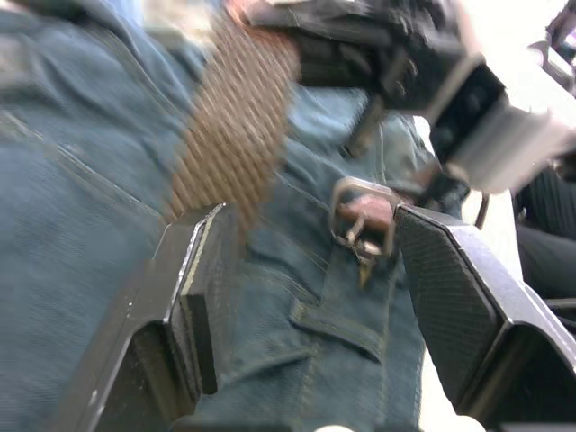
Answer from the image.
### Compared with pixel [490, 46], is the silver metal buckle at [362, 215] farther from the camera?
Yep

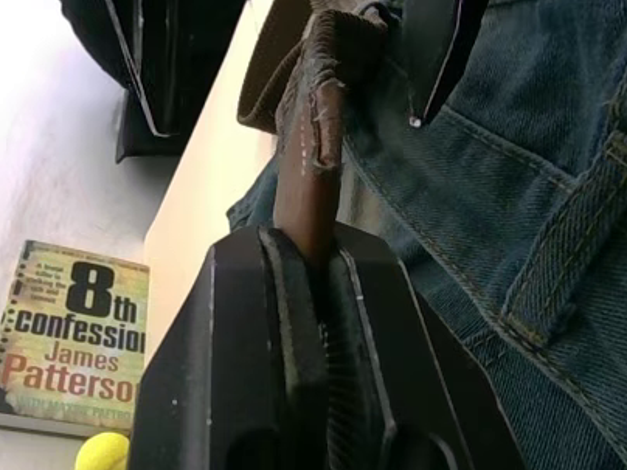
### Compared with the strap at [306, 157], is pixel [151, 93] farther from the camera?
Yep

